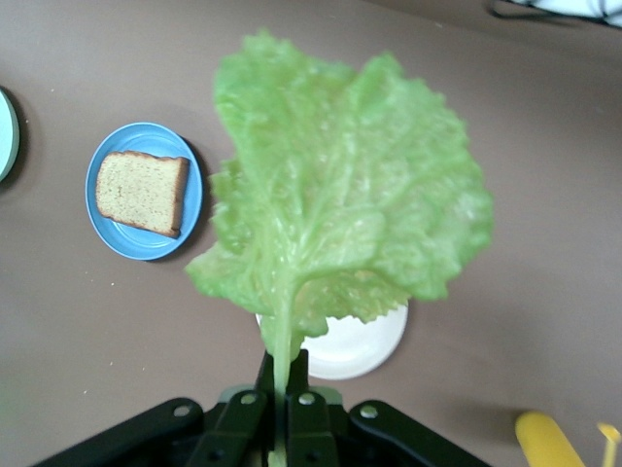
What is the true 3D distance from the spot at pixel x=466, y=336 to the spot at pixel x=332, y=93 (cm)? 42 cm
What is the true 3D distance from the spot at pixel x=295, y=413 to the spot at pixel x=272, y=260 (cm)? 5 cm
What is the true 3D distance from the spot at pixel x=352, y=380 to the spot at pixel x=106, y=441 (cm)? 44 cm
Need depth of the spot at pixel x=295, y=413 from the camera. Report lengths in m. 0.11 m
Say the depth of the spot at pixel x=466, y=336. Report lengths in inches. 18 in
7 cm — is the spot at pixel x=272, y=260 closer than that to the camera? no
